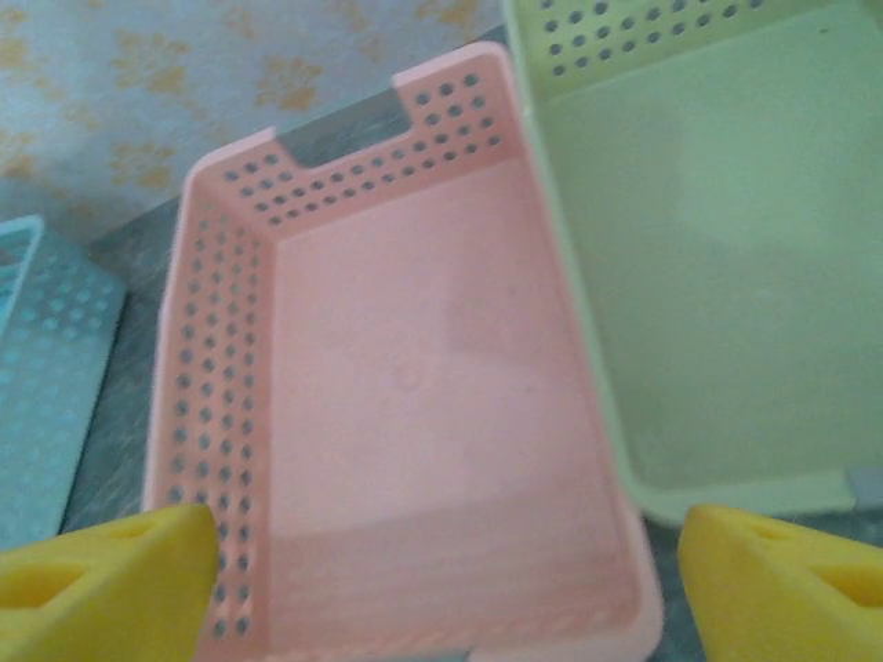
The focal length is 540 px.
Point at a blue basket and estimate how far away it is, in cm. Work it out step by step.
Location: (60, 302)
Endpoints: (62, 239), (62, 516)
Apparent size = 516 - 239 = 277 px
True size ≈ 19.5 cm
Depth = focal length · true size / apparent size = 540 · 19.5 / 277 = 38.0 cm
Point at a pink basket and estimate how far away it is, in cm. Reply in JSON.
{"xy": [375, 392], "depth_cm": 32.0}
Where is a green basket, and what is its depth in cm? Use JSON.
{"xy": [707, 134], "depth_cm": 31.4}
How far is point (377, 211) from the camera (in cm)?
37.9
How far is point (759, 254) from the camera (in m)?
0.277
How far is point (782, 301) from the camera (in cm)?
26.4
